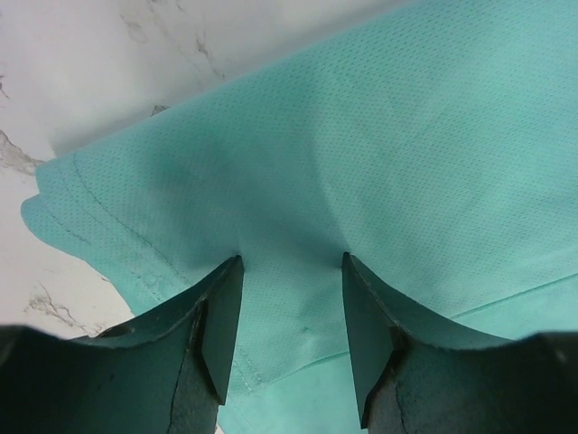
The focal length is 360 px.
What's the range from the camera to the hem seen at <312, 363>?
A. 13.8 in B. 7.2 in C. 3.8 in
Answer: B
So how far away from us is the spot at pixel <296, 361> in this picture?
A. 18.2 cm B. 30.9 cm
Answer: A
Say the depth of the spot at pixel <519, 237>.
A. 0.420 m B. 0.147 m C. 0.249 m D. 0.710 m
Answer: B
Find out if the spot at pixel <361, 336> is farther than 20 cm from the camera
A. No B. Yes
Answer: A
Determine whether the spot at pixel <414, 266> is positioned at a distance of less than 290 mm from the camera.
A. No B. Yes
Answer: B
